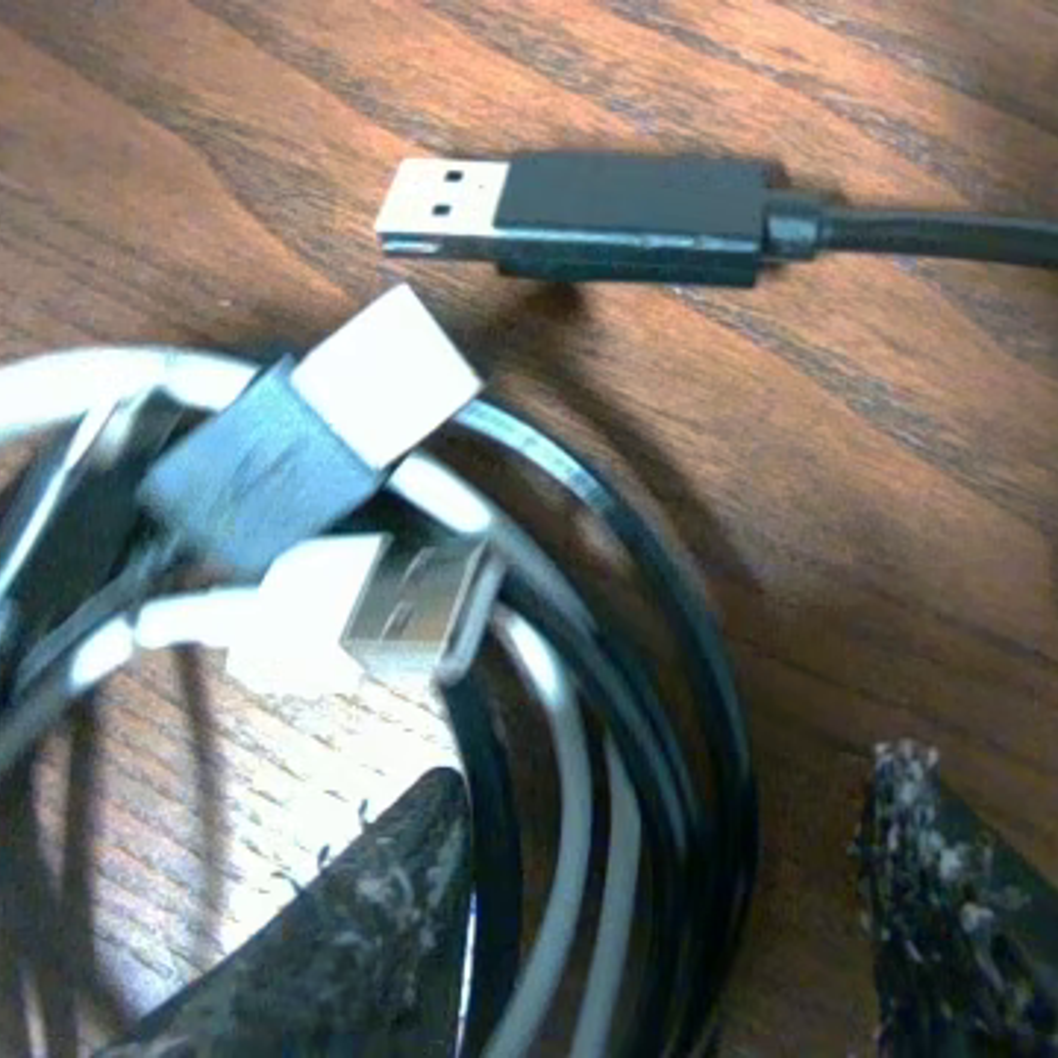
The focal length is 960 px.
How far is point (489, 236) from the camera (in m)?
0.10
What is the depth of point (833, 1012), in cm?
9.6
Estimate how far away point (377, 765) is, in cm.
10.5
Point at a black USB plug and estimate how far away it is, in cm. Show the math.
Location: (577, 218)
Edges: (380, 213), (818, 222)
Size in the image = sqrt((818 - 380)**2 + (222 - 213)**2) = 438 px
True size ~ 4.5 cm
Depth = focal length * true size / size in the image = 960 * 4.5 / 438 = 9.9 cm
